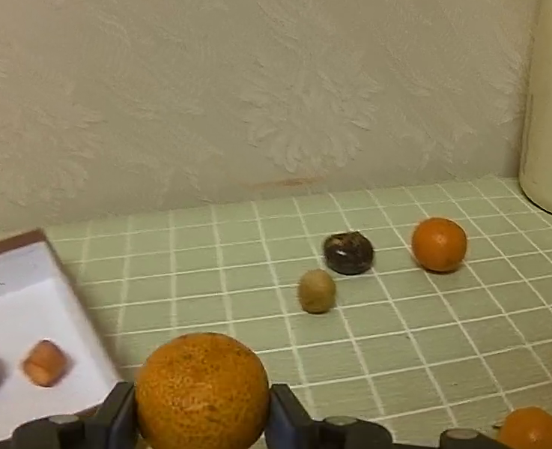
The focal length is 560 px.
measured distance pixel (232, 78) to pixel (531, 386) (cm) = 36.2
pixel (441, 324) depth from viewpoint (cm) = 36.4
less depth (pixel (531, 386) vs pixel (61, 252)) = pixel (531, 386)
distance pixel (235, 25) to pixel (144, 238) (cm) = 20.8
camera depth of pixel (529, 12) (cm) = 51.8
lens-to-pixel (235, 25) distance (cm) = 48.3
pixel (144, 238) distance from viewpoint (cm) = 47.5
